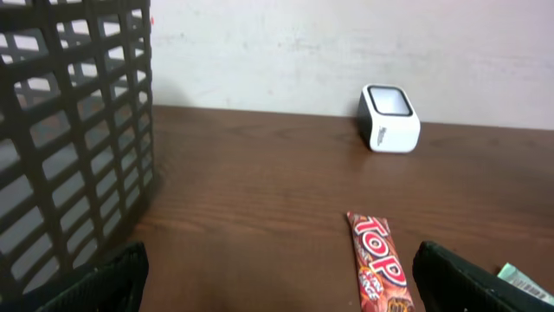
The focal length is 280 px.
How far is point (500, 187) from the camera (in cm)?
43.9
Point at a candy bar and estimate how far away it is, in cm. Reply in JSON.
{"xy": [385, 297], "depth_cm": 25.0}
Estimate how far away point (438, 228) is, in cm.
35.3
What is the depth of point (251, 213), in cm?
34.9
